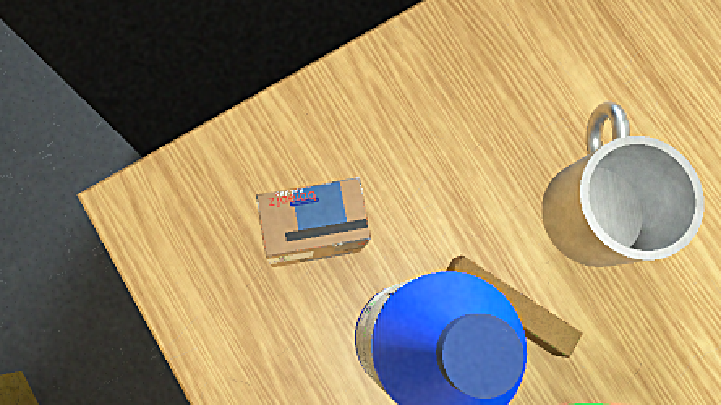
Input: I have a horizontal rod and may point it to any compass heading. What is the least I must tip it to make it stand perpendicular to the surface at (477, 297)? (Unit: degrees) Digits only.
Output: 28
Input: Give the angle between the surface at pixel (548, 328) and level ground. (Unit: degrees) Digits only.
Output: 0
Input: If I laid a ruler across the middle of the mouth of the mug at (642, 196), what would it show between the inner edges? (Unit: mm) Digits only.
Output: 61
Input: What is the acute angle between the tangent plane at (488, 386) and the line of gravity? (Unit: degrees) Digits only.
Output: 90
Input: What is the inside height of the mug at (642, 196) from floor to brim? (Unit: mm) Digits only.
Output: 65
